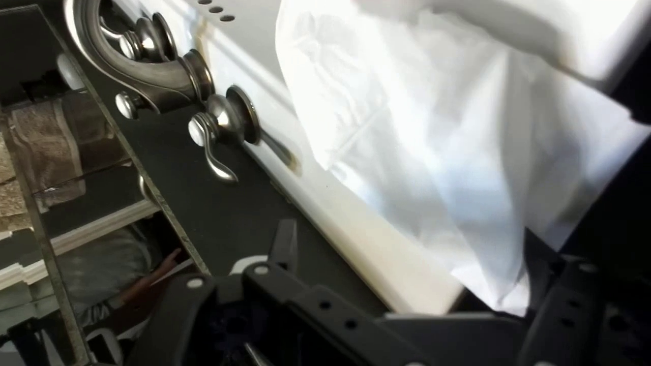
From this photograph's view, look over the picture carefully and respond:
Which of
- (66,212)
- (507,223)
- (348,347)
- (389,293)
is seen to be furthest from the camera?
(66,212)

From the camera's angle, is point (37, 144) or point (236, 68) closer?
point (236, 68)

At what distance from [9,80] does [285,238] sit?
2.341 ft

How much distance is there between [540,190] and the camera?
0.14 meters

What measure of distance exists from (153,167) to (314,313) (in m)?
0.36

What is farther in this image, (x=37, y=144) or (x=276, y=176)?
(x=37, y=144)

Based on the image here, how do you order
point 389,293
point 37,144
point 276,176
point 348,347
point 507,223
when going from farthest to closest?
1. point 37,144
2. point 276,176
3. point 389,293
4. point 507,223
5. point 348,347

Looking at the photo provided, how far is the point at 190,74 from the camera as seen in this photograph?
43.0 cm

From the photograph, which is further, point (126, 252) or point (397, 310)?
point (126, 252)

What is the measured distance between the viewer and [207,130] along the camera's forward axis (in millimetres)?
367

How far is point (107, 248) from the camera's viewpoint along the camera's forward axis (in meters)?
1.50

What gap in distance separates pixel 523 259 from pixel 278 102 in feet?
0.82

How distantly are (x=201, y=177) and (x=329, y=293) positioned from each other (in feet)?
1.10

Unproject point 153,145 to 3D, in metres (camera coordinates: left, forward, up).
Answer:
(0.195, 0.417, 0.044)

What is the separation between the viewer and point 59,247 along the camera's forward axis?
945 millimetres

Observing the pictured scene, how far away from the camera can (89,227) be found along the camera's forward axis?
0.98 meters

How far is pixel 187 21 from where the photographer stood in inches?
17.17

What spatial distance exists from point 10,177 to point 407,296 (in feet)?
2.48

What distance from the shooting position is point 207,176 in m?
0.40

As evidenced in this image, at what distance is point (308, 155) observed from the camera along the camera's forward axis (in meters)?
0.32

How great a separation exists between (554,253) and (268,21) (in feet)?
1.08

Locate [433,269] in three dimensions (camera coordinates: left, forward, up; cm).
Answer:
(-7.1, 25.1, -5.7)

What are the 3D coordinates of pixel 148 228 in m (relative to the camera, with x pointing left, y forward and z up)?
(0.772, 1.608, -0.187)
